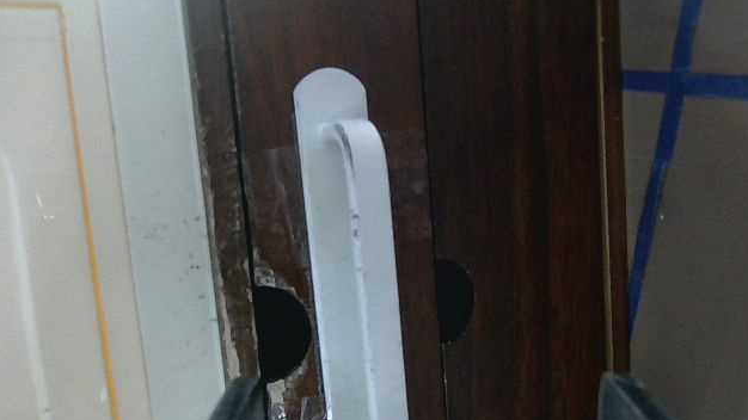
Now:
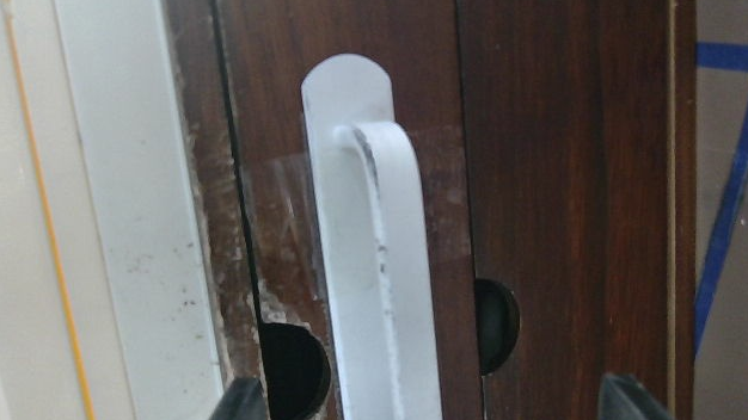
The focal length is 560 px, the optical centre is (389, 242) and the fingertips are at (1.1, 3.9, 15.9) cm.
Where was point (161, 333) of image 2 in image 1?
[171, 291]
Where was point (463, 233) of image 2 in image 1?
[425, 218]
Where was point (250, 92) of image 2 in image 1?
[252, 94]
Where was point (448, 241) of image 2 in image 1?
[413, 225]
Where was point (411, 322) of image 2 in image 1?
[380, 288]
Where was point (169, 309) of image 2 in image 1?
[177, 271]
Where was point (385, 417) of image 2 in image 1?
[357, 372]
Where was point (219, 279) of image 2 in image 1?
[221, 246]
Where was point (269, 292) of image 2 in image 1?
[262, 260]
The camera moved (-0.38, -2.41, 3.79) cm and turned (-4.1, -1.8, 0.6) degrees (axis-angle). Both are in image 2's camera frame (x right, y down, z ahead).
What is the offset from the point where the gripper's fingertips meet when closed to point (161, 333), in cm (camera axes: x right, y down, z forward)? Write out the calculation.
Match in image 1: (171, 291)
Lens distortion: small
Corrected for the turn = (171, 291) rotated by (4.1, 1.8, -0.6) degrees = (192, 253)
Disparity in y = 253 - 333 = -80 px
Pixels from centre = 253 - 242 = 11 px
Depth = (focal length * move down - pixels from centre * move ahead) / disparity = (560 * (-2.41) - 11 * 3.79) / (-80) = (-1349.6 - 41.69) / (-80) = -1391.29 / (-80) = 17.4 cm
Right of the camera = (x - centre x) * depth / focal length = (161 - 389) * 17.4 / 560 = -7.1 cm
Down from the camera = (y - centre y) * depth / focal length = (333 - 242) * 17.4 / 560 = 2.8 cm
From the fingertips = (right, down, depth) - fingertips = (-7.1, 2.8, 17.4) - (1.1, 3.9, 15.9) = (-8.2, -1.1, 1.5) cm
Between the fingers? no
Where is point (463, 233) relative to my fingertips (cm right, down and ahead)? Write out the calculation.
Match in image 1: (425, 218)
Lens distortion: small
Corrected for the turn = (425, 218) rotated by (4.1, 1.8, -0.6) degrees = (443, 177)
Disparity in y = 177 - 233 = -56 px
Pixels from centre = 177 - 242 = -65 px
Depth = (focal length * move down - pixels from centre * move ahead) / disparity = (560 * (-2.41) - (-65) * 3.79) / (-56) = (-1349.6 - (-246.35)) / (-56) = -1103.25 / (-56) = 19.7 cm
Right of the camera = (x - centre x) * depth / focal length = (463 - 389) * 19.7 / 560 = 2.6 cm
Down from the camera = (y - centre y) * depth / focal length = (233 - 242) * 19.7 / 560 = -0.3 cm
From the fingertips = (right, down, depth) - fingertips = (2.6, -0.3, 19.7) - (1.1, 3.9, 15.9) = (1.5, -4.2, 3.8) cm
Between the fingers? no
